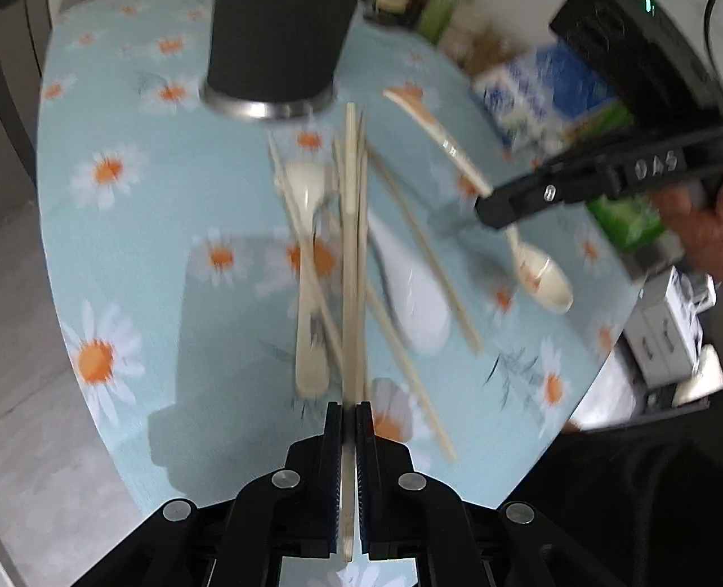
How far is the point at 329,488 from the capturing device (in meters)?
0.072

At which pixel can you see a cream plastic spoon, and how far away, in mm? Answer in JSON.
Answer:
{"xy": [306, 288], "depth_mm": 192}

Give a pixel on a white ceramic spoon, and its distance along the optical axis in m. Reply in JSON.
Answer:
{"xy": [413, 294], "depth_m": 0.193}

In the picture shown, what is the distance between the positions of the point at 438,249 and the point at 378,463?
6.96 inches

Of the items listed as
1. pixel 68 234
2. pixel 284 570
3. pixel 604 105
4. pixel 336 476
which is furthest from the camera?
pixel 604 105

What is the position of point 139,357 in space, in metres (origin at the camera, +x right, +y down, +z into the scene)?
(-0.113, 0.030, 0.149)

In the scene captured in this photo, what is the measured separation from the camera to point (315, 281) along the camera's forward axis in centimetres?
19.3

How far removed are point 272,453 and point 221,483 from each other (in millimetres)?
30

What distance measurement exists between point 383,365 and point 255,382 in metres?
0.070

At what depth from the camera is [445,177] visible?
10.73 inches

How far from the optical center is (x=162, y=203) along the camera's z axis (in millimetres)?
188

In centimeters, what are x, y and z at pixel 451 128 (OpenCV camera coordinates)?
(8.9, -16.6, 31.2)

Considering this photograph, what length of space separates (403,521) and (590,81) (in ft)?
1.409

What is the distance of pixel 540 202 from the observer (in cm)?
15.8

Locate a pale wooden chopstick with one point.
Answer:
(349, 242)

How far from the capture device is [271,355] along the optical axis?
0.564ft

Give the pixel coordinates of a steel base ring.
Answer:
(266, 110)

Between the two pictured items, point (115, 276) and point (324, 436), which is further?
point (115, 276)

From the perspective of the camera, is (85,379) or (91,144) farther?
(91,144)

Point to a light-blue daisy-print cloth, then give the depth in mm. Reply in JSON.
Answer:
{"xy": [124, 265], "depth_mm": 165}

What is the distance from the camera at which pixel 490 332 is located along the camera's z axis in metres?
0.221

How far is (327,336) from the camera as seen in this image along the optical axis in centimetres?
18.4
